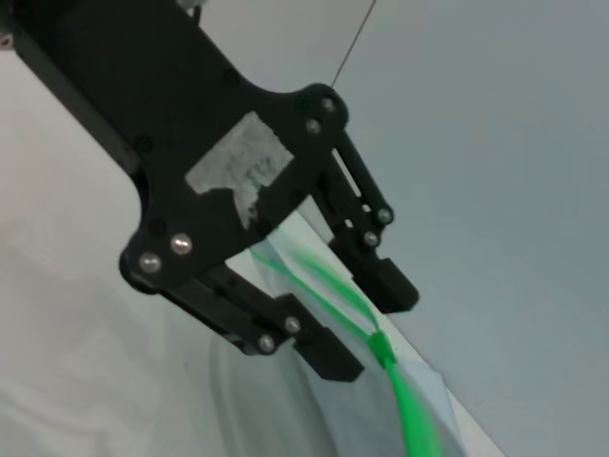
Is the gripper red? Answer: No, it's black.
Depth reading at the surface at (509, 357) (cm)? Leave out the unit. Answer: 43.2
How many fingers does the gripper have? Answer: The gripper has two fingers.
Which is the closer of the two, the surface at (520, 170) or the green document bag at pixel (286, 419)? Answer: green document bag at pixel (286, 419)
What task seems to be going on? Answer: The gripper seems to be reaching for the green strap on a translucent, bag-like item.
